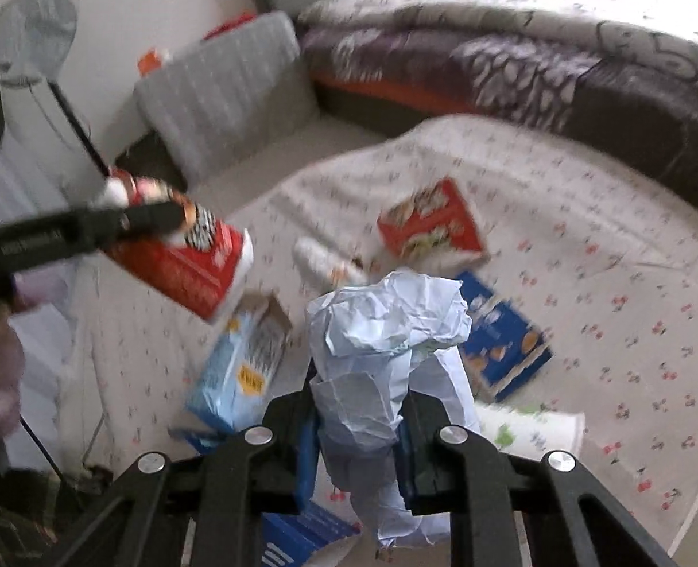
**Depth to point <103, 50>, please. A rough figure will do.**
approx. 108 cm

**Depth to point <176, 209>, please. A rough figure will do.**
approx. 17 cm

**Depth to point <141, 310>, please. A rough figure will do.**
approx. 42 cm

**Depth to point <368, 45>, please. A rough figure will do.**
approx. 84 cm

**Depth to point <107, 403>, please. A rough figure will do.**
approx. 33 cm

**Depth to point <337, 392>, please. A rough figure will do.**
approx. 9 cm

